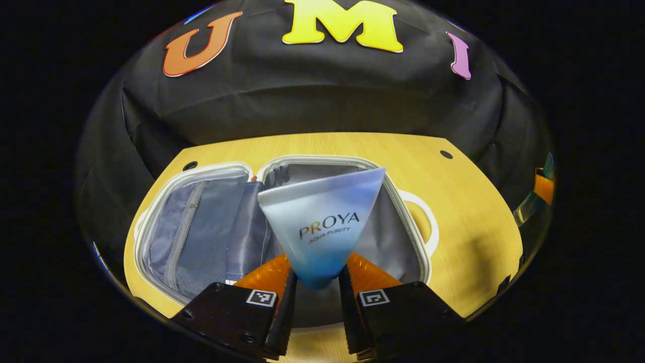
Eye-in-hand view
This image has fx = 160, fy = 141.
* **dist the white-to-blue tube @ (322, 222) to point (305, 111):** 43 cm.
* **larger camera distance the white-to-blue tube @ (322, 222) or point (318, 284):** Point (318, 284).
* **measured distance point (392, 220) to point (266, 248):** 17 cm.
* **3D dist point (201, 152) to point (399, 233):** 58 cm.
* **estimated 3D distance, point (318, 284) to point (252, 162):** 36 cm.
